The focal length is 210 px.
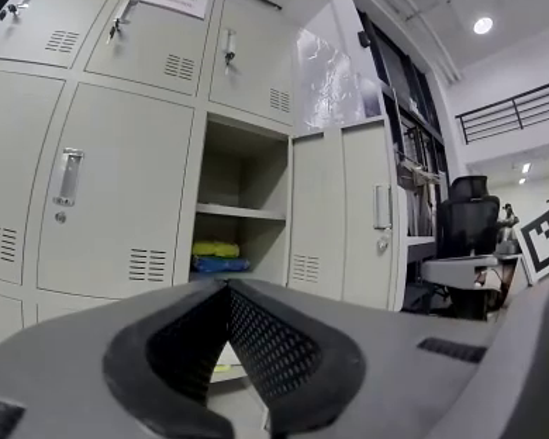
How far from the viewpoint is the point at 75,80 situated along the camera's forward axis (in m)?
0.247

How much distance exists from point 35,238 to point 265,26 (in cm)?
85.6

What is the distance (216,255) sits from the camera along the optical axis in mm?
735

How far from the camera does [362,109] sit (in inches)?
62.14

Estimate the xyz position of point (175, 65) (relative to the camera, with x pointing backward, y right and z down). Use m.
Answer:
(-0.371, -0.221, -0.356)

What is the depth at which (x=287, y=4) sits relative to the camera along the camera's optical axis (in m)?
1.081

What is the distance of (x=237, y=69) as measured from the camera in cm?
46.7

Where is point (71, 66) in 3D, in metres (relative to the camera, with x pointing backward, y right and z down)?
(-0.234, -0.413, -0.302)

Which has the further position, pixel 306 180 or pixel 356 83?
pixel 356 83

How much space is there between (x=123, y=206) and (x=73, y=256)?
0.445ft

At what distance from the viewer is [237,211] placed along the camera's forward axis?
525 millimetres

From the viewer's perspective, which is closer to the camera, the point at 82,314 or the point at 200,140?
the point at 82,314

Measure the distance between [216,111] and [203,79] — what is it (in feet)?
0.302

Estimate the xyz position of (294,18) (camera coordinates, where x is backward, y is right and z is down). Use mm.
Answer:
(-1196, 243, -1492)

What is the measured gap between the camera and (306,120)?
691 millimetres

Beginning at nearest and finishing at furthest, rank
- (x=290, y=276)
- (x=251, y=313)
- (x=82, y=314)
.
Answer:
(x=82, y=314) → (x=251, y=313) → (x=290, y=276)

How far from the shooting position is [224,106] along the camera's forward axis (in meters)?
0.450

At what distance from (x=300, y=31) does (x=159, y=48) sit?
67.3 cm

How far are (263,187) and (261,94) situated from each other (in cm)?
33.0

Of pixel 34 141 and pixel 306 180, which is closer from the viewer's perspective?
pixel 34 141

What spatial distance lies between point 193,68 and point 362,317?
55.3 centimetres

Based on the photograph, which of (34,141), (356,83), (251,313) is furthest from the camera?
(356,83)

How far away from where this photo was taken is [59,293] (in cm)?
27.1
